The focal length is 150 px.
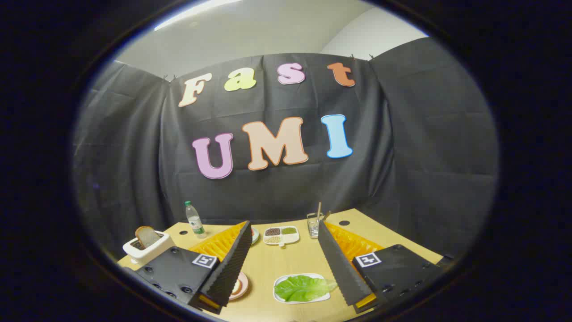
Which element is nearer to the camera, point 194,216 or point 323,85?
point 194,216

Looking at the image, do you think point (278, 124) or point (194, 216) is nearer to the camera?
point (194, 216)

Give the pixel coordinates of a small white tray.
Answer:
(279, 297)

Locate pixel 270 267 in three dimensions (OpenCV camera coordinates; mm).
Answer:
(-68, 402, 391)

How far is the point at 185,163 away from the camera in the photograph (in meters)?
0.854

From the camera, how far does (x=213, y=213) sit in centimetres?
88.2

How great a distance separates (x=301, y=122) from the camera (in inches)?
34.62

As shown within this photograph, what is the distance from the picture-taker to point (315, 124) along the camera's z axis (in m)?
0.885

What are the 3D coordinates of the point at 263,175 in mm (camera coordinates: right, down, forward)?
(-160, 61, 885)

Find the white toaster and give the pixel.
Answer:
[148, 251]

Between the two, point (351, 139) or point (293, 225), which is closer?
point (293, 225)

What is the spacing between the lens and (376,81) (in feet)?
2.594

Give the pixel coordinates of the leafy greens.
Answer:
[302, 288]

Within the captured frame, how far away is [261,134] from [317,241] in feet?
2.432

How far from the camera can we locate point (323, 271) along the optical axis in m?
0.349

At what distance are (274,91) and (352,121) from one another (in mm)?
574

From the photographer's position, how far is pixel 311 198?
904 mm

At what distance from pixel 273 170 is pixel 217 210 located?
1.687 ft

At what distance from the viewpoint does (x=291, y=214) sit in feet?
2.965

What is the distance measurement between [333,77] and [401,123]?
2.037ft

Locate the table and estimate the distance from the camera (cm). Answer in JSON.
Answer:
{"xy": [268, 268], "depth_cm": 38.5}

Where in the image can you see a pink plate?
(244,288)
